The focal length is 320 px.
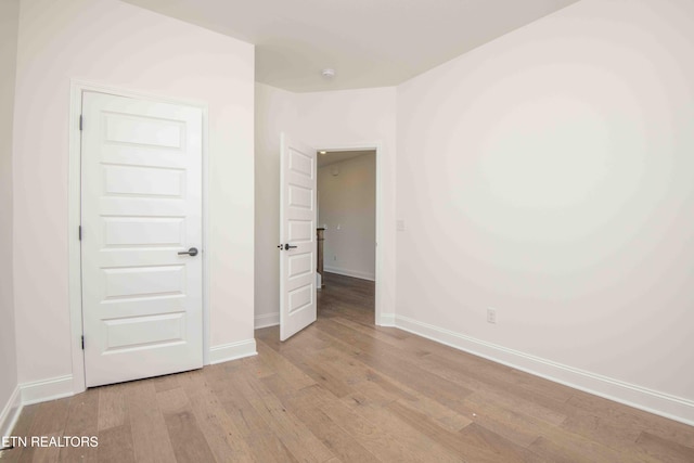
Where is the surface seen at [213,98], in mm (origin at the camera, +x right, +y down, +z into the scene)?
(-1146, -1141, 2697)

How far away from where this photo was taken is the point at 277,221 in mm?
3834

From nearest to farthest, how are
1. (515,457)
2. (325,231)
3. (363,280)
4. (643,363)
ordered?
(515,457) → (643,363) → (363,280) → (325,231)

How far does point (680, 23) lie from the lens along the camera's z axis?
195 centimetres

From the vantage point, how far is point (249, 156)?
2.89 meters

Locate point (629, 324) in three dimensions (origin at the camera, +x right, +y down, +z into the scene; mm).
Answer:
(1922, 634, 2145)

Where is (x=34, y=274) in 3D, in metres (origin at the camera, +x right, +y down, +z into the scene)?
(-2.07, 0.29, 2.09)

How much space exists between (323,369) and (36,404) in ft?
6.26

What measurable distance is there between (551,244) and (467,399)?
53.6 inches

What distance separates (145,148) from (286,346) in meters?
2.10

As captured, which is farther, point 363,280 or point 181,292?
point 363,280

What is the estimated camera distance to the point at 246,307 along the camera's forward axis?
288 centimetres

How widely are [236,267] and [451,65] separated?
2873mm

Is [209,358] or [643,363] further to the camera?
[209,358]

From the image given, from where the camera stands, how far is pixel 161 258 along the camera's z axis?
8.09 ft

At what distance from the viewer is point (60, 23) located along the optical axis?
214 centimetres

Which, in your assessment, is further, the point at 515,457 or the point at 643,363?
the point at 643,363

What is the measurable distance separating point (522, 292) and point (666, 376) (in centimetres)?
96

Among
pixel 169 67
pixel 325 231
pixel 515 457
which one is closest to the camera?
pixel 515 457

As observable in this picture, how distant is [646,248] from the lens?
2078mm

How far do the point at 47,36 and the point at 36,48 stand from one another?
11 cm

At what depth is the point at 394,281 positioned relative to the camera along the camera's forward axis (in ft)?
12.4

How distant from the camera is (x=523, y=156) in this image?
8.73 feet
